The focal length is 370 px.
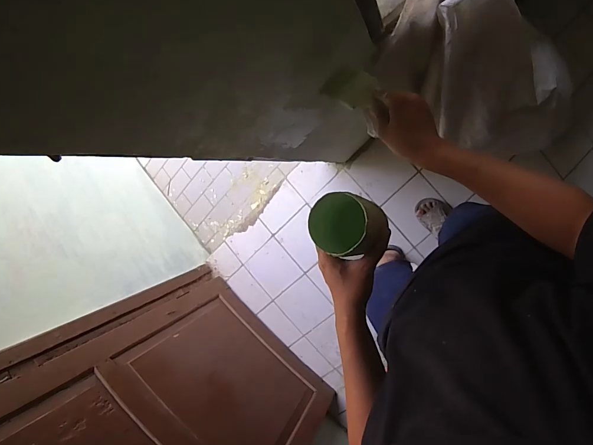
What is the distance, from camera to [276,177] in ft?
5.621

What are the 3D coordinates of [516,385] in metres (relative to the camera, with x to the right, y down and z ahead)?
(0.148, 0.116, 0.199)

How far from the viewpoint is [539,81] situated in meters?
0.739

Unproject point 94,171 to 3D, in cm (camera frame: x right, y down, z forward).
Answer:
(-103.4, -24.4, 163.4)

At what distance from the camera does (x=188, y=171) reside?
1.932 metres

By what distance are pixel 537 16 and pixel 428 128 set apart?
3.963ft

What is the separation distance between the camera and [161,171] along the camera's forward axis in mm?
1993

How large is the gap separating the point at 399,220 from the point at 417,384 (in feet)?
3.716

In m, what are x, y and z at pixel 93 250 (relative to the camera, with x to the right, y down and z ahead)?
(-0.833, 0.125, 1.323)

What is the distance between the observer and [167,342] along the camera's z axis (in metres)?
1.210

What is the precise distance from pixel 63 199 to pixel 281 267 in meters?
1.035

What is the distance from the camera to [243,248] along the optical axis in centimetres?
165.8

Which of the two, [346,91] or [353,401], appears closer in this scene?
[353,401]

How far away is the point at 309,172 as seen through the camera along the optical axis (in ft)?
4.884

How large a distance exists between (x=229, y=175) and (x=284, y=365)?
0.963m

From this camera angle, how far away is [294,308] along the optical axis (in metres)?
1.618

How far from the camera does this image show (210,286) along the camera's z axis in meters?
1.623

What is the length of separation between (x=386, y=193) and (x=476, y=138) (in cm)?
51.0

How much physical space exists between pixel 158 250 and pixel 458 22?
154.8 centimetres
